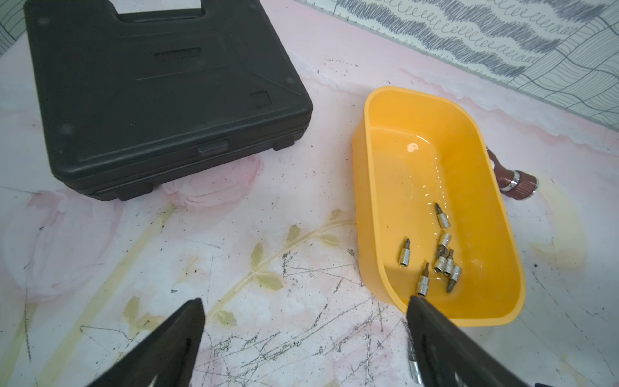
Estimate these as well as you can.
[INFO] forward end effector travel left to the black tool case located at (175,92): 155 millimeters.
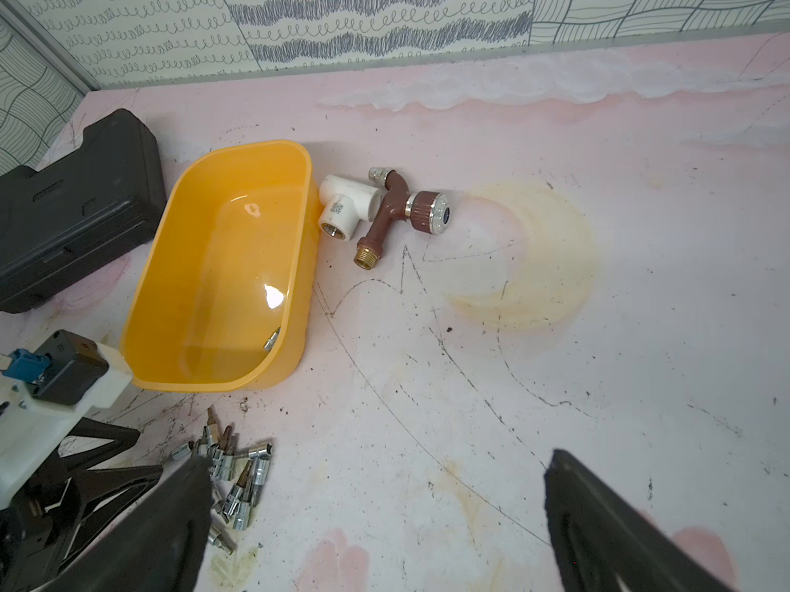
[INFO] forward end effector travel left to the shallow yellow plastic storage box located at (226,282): 285 millimeters.
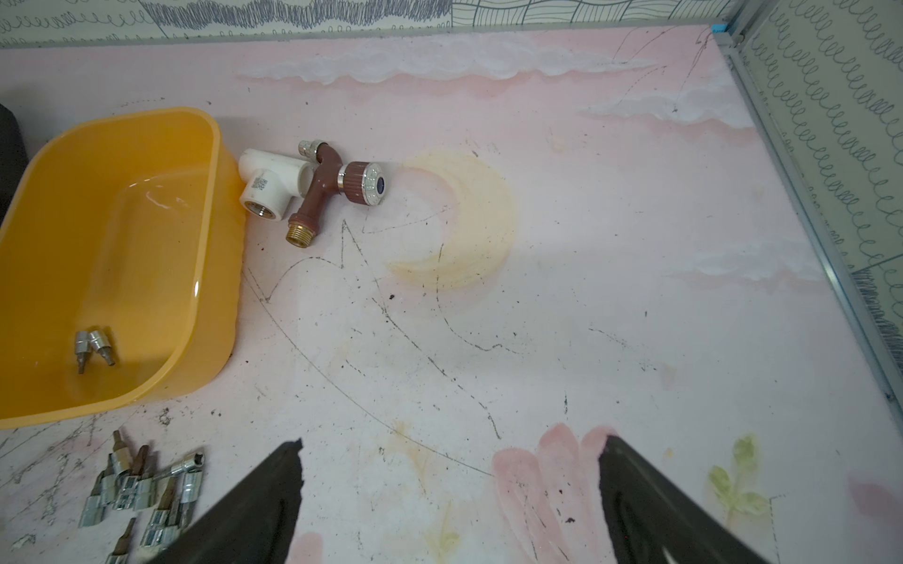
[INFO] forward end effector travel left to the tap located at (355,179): 234 millimeters.
